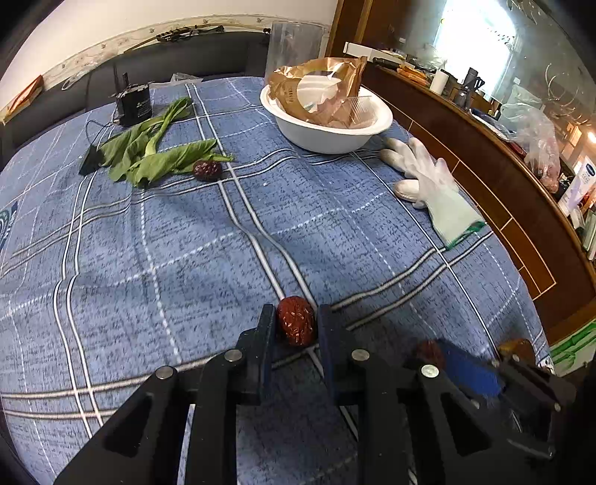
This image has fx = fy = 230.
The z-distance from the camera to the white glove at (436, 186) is 7.9 in.
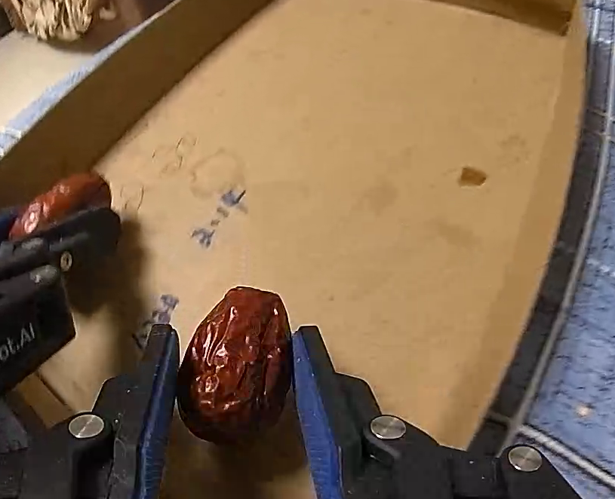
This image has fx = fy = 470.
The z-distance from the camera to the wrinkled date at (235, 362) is 4.3 in.
